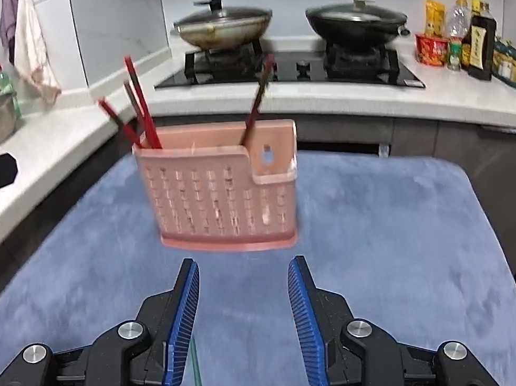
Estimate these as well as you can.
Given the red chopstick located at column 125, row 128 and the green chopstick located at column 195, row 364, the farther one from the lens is the red chopstick.
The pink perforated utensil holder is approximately 17.9 cm in width.
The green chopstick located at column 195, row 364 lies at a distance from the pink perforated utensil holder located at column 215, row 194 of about 19.0 cm.
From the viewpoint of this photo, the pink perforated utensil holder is 37.2 cm away.
